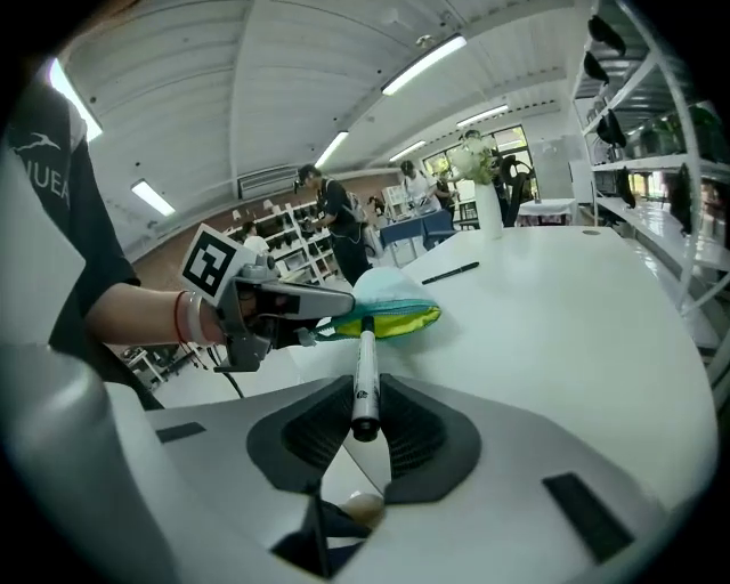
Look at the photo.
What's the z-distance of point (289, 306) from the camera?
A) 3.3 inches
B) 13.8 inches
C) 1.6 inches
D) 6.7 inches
D)

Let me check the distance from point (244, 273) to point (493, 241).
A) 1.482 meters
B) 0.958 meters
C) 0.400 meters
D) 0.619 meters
D)

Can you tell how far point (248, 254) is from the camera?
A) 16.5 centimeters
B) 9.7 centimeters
A)

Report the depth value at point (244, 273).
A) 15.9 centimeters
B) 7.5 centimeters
A)

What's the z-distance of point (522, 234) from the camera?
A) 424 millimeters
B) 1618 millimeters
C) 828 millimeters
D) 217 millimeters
A)

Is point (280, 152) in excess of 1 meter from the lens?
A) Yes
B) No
A)

